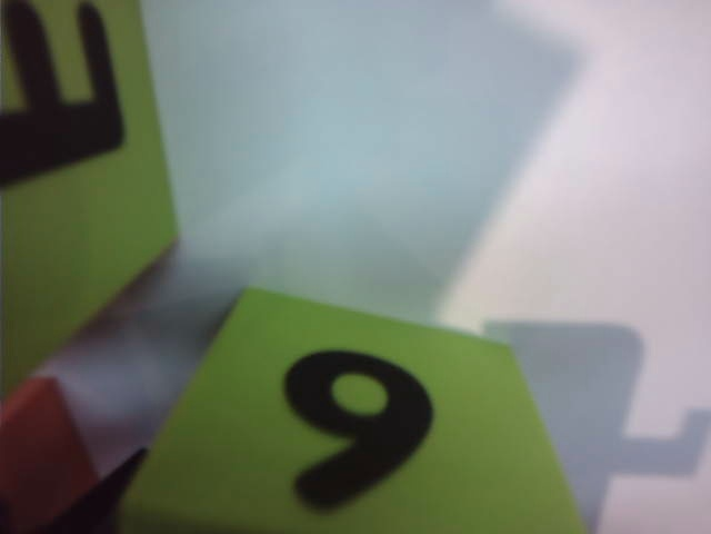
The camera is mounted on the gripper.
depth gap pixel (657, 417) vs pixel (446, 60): 2.5cm
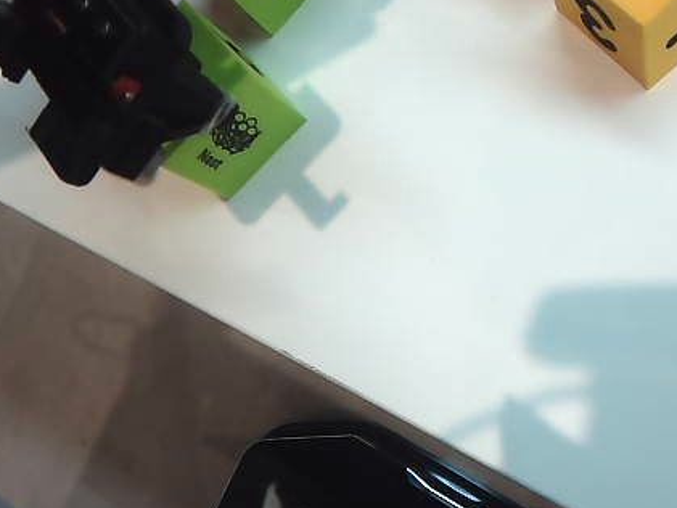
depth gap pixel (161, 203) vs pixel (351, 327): 5.1cm
